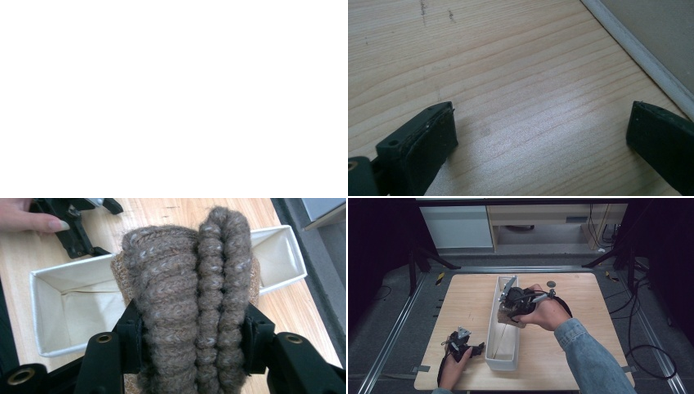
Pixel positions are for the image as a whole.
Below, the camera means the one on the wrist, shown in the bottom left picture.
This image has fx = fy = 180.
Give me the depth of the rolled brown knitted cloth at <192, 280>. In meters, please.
0.077 m
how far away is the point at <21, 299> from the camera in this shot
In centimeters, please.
27.5 cm
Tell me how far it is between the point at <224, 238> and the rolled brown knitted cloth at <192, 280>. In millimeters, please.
23 mm
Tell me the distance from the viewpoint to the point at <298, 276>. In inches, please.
11.5 in
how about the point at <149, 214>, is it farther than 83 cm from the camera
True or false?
False
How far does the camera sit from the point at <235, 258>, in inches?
3.0 in
